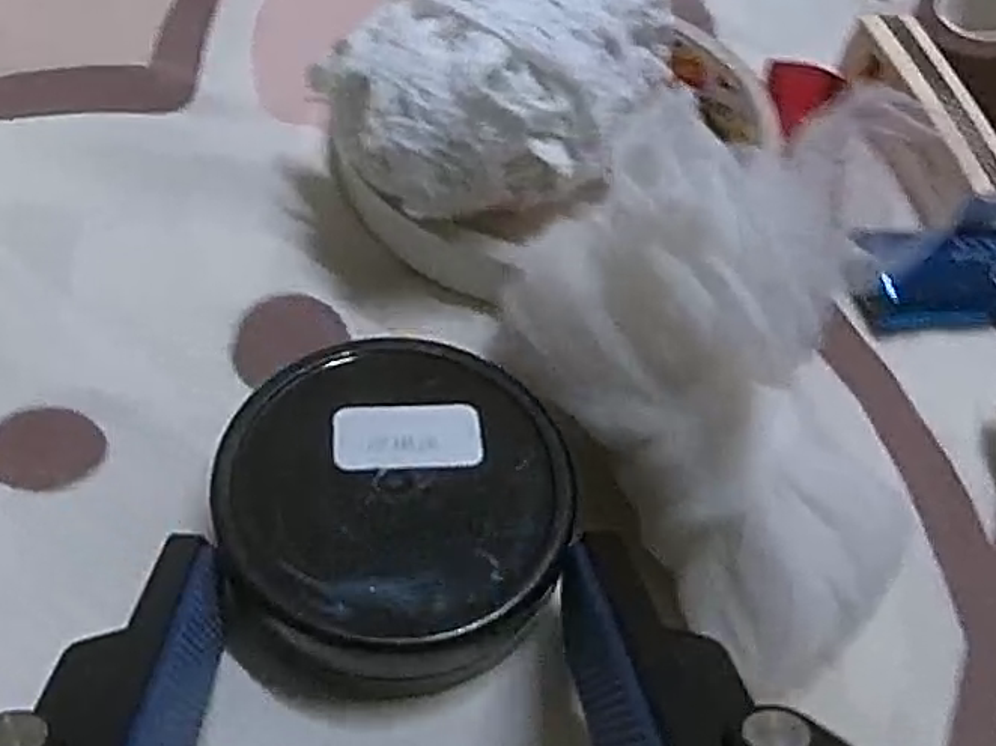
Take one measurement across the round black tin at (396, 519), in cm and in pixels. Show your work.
Physical span ≈ 4.6 cm
Edges: (209, 519), (578, 519)
Apparent span = 578 - 209 = 369 px
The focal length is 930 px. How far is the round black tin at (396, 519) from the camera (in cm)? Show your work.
Depth = focal length · physical span / apparent span = 930 · 4.6 / 369 = 11.6 cm
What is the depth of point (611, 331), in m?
0.12
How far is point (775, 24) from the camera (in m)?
0.22
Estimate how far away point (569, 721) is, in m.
0.12
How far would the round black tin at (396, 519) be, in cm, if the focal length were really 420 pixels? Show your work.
Depth = focal length · physical span / apparent span = 420 · 4.6 / 369 = 5.2 cm
